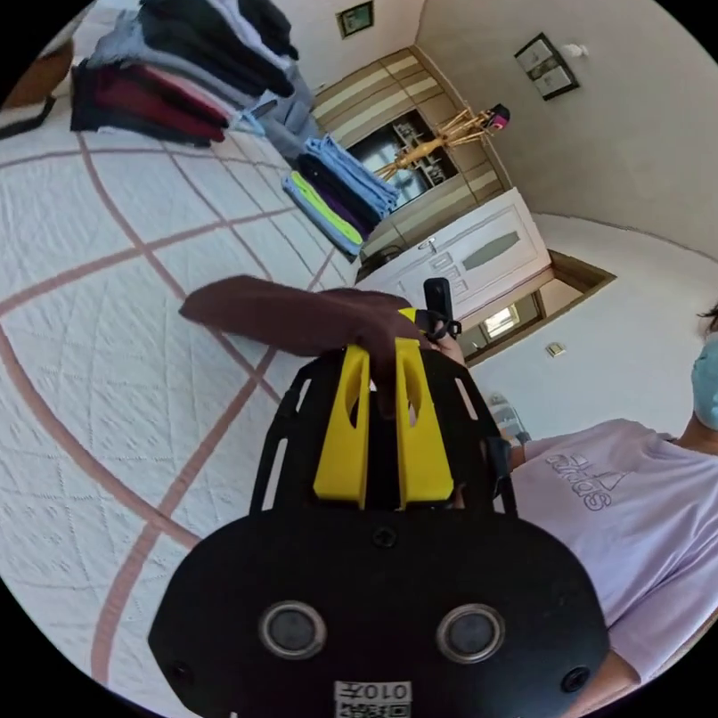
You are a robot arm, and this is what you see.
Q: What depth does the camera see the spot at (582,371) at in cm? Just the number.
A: 123.4
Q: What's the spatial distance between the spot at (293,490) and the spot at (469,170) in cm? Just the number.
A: 490.1
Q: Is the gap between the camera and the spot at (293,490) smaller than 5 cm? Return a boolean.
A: false
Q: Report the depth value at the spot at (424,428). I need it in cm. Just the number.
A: 7.8
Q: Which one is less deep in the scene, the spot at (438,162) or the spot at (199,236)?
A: spot at (199,236)
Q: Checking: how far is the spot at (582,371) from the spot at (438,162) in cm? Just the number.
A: 396.5
